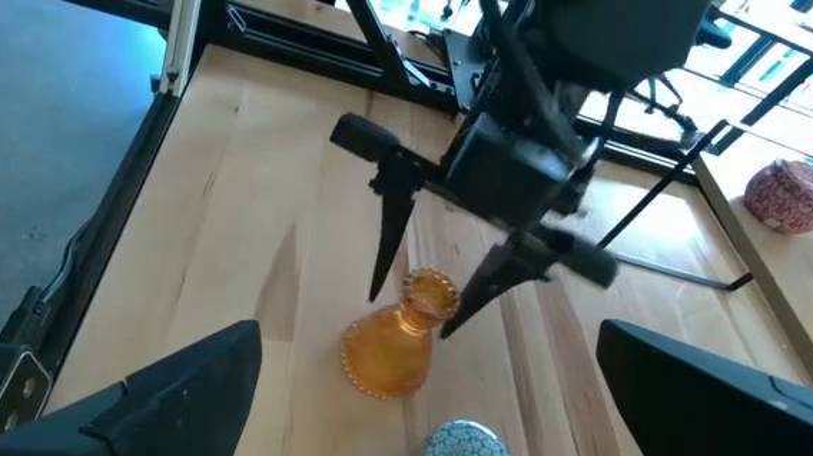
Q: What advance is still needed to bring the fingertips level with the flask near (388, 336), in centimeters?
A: 19.2
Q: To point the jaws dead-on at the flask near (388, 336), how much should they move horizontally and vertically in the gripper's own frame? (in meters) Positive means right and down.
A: -0.015, 0.111
